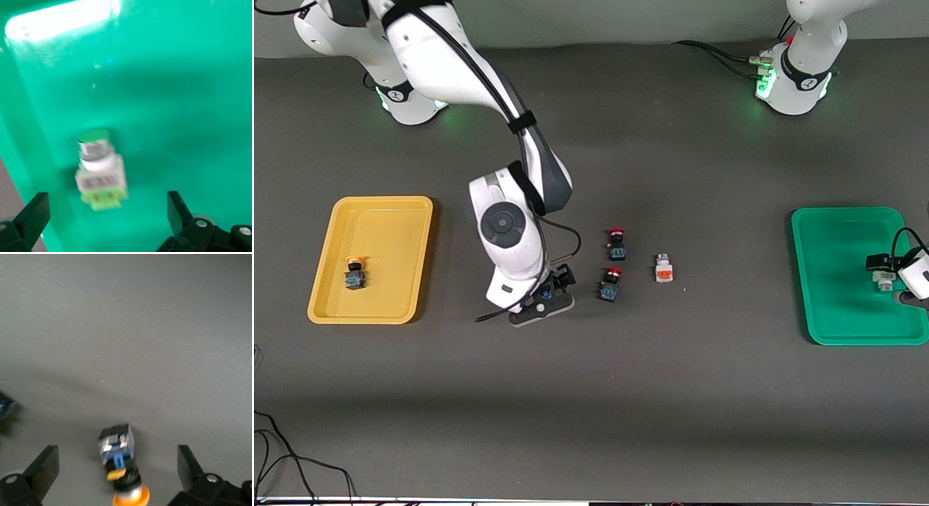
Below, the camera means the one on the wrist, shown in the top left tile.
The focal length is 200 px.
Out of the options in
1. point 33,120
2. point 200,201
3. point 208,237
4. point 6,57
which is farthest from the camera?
point 200,201

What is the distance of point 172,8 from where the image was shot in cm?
14.9

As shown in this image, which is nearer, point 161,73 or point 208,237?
point 208,237

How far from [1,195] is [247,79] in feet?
0.821

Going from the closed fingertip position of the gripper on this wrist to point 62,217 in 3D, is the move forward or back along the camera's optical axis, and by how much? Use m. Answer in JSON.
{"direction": "forward", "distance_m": 0.027}

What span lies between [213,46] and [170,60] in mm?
34

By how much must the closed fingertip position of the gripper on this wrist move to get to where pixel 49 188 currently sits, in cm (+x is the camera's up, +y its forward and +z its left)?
(0.8, 1.6, 5.5)

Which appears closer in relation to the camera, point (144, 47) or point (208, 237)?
point (208, 237)

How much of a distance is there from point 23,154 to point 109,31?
11.5 cm

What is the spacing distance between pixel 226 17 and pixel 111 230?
225 millimetres

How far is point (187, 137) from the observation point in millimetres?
185

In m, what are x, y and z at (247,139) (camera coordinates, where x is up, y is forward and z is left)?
(-0.012, 0.188, -0.111)

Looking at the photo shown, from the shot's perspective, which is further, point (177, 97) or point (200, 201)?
point (200, 201)

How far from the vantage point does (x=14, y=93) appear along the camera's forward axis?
0.506ft

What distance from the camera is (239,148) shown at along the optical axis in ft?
0.626

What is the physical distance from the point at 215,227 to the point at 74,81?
137 mm

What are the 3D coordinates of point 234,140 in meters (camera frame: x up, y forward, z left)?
(-0.014, 0.188, -0.099)

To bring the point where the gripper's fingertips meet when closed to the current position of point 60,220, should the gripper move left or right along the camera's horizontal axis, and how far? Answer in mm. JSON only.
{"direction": "left", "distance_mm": 48}

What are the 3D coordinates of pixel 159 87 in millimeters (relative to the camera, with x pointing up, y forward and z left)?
(32, 168, -27)

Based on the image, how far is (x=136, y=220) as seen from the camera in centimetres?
21.7

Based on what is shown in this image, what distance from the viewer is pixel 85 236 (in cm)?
21.6

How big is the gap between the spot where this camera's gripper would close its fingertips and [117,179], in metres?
0.022

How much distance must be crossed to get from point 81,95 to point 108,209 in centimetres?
12.0

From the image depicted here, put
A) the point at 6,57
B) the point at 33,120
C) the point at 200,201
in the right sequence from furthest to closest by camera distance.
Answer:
the point at 200,201, the point at 33,120, the point at 6,57

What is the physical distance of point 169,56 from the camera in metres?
0.160

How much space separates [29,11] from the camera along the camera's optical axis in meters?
0.144

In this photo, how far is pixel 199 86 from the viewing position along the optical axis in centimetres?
16.9
